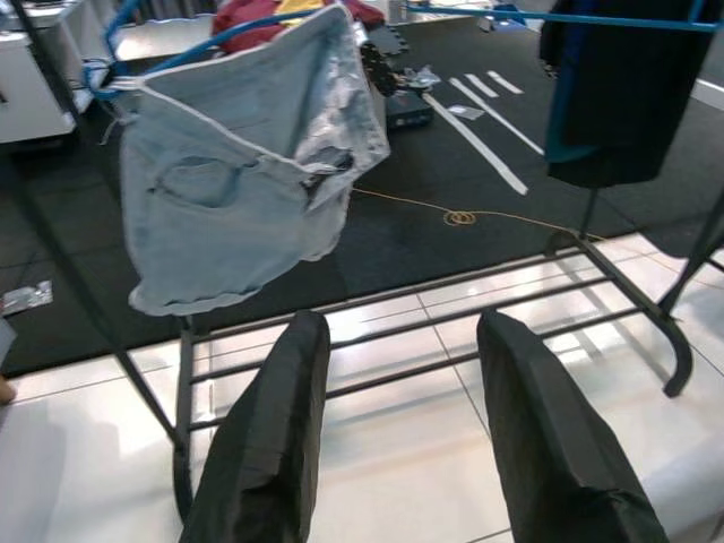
Which is the more distant of the surface at (577, 70) and the surface at (187, 158)?
=> That's the surface at (577, 70).
Which is further into the scene, the surface at (261, 234) or the surface at (89, 450)?
=> That's the surface at (89, 450).
How far back from the lens is the surface at (241, 86)? Round it.
=> 43 cm or so.
How far from the camera would you say the surface at (48, 382) is? Round it.
=> Roughly 105 cm.
Distance, the surface at (48, 382) to the surface at (577, 70)? Round it.
=> About 120 cm apart.
